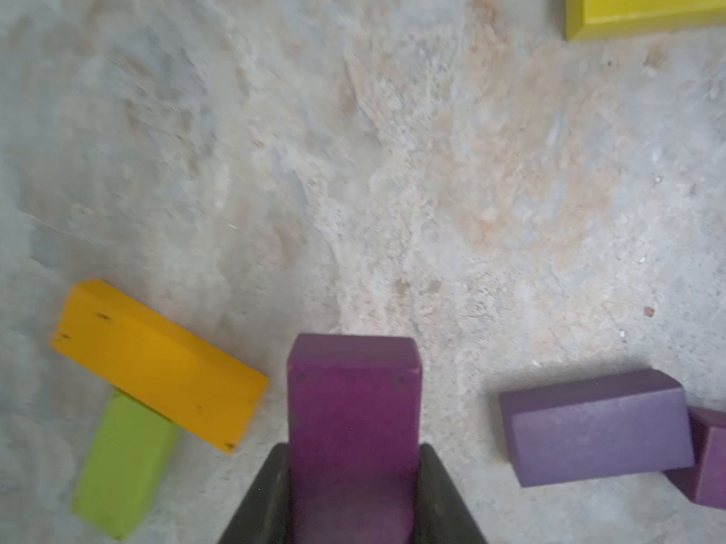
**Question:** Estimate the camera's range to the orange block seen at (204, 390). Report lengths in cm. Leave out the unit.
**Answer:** 14.7

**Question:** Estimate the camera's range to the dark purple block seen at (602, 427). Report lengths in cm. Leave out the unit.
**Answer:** 13.2

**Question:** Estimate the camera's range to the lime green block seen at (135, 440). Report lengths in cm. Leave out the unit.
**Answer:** 15.3

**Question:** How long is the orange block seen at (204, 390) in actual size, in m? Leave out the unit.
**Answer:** 0.086

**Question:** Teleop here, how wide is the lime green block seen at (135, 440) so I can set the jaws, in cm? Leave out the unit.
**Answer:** 3.1

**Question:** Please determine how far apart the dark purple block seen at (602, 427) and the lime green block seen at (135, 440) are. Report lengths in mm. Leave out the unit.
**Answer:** 181

